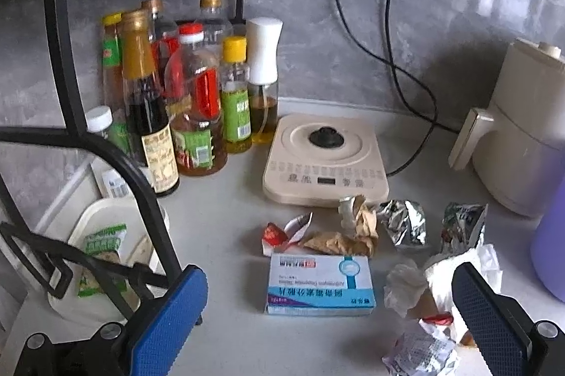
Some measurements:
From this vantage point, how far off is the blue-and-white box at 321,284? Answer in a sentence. The blue-and-white box at 321,284 is at a depth of 11.4 in.
